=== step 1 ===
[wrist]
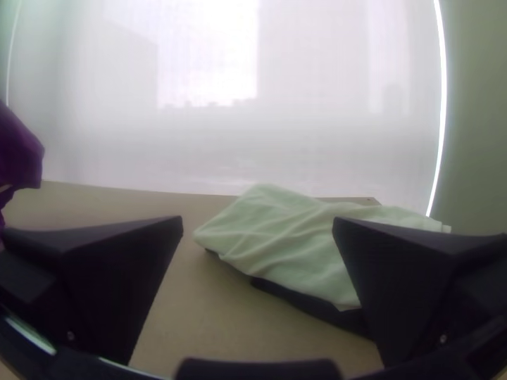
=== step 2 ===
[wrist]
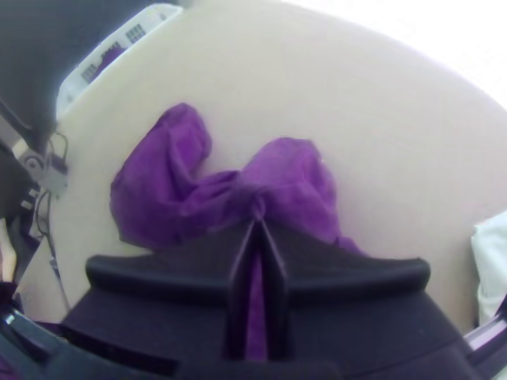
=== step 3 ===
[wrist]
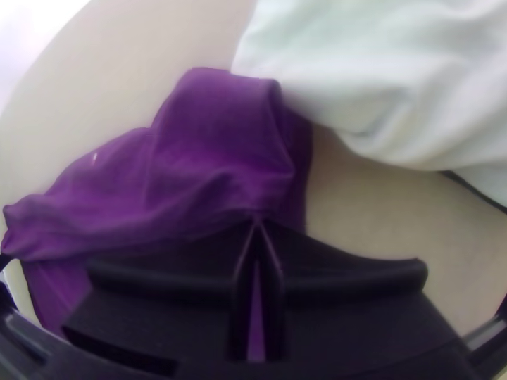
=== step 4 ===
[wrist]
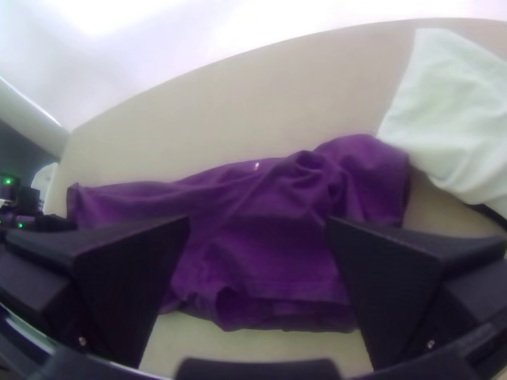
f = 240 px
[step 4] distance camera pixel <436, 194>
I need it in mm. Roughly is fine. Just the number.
186
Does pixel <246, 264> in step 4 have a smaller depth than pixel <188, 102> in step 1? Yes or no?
yes
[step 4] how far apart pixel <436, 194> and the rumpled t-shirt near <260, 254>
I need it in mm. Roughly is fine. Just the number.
175
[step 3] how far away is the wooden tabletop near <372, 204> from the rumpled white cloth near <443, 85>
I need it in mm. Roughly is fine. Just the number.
84
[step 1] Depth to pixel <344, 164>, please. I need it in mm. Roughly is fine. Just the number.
650
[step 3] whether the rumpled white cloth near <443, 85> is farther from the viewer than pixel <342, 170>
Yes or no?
no
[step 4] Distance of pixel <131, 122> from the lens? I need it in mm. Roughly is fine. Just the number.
453
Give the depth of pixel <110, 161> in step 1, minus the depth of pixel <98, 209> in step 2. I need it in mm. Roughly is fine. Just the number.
337
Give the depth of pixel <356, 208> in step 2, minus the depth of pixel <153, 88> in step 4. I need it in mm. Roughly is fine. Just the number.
-225
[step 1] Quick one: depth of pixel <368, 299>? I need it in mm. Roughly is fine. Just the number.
76
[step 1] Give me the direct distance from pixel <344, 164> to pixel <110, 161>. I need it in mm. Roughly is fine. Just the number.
730
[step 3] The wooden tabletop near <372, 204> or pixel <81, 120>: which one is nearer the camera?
wooden tabletop near <372, 204>
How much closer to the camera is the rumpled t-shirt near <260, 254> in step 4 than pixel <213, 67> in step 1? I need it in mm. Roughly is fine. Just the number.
406
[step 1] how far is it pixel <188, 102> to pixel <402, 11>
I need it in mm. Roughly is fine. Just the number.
718
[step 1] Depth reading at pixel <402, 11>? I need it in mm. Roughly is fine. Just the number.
479
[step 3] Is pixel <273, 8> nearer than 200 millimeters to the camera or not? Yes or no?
yes
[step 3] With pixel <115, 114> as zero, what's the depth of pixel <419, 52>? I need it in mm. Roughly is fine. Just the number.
-111
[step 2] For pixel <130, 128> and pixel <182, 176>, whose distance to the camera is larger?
pixel <130, 128>
